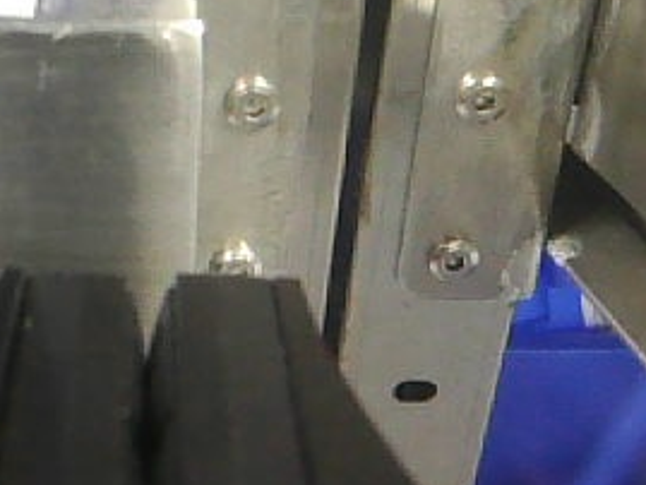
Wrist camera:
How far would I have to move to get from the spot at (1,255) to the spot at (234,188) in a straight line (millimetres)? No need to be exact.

around 160mm

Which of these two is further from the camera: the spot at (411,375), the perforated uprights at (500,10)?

the spot at (411,375)

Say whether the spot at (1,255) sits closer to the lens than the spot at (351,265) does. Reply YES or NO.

YES

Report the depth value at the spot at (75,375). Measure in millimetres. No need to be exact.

around 93mm

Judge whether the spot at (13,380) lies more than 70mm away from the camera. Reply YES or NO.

YES

